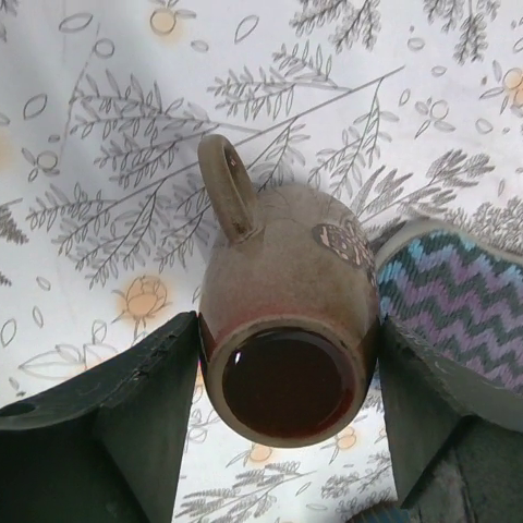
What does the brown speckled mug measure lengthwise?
~8.5 centimeters
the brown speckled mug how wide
~5.1 centimeters
